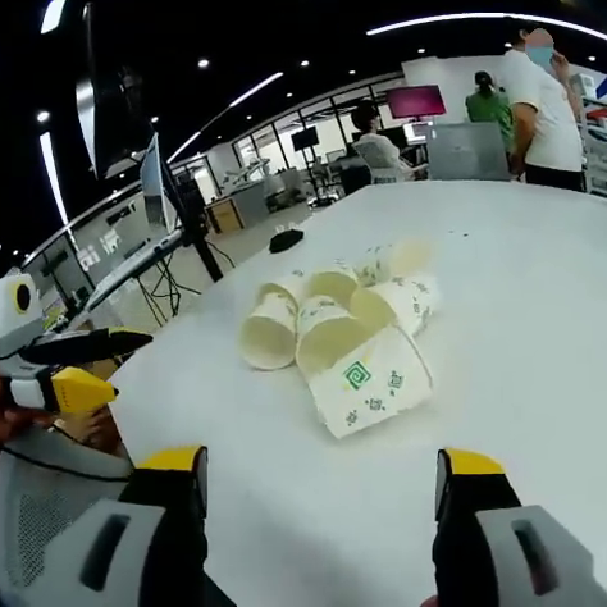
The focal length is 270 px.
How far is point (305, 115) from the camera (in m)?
4.01
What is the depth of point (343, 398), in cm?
18.3
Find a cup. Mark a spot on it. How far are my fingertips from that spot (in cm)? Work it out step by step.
Where the fingertips would meet: at (343, 428), depth ~ 12.8 cm
Cup: at (269, 331), depth ~ 28.1 cm
Forward = object depth - fingertip depth = 28.1 - 12.8 = 15.3 cm
Right of the fingertips ~ -6.5 cm
Down from the fingertips ~ -4.3 cm
Distance = sqrt(forward**2 + right**2 + down**2) = sqrt(15.3**2 + (-6.5)**2 + (-4.3)**2) = 17.2 cm
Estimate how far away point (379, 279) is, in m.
0.33
